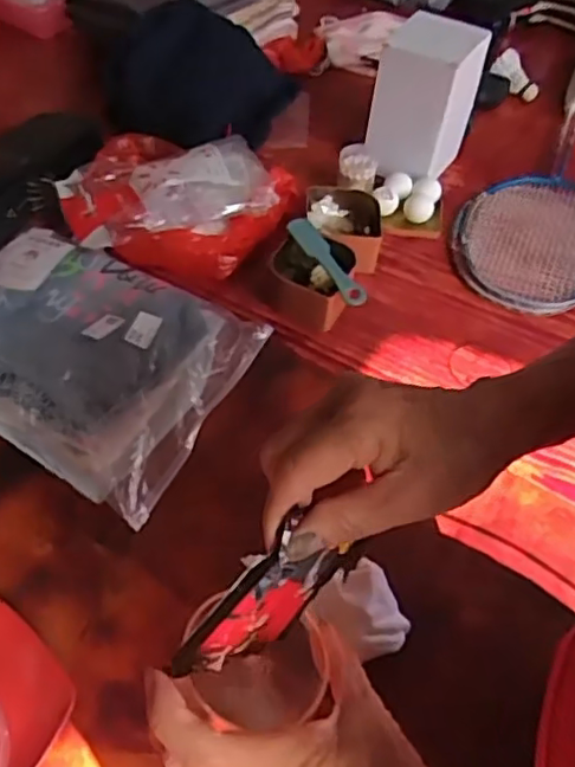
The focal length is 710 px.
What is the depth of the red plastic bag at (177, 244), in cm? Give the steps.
Opposite edges: (54, 188), (296, 192)
Physical span ~ 32.9 cm
Span in the image = sqrt((296 - 54)**2 + (192 - 188)**2) = 242 px
Depth = focal length * physical span / span in the image = 710 * 32.9 / 242 = 96.5 cm
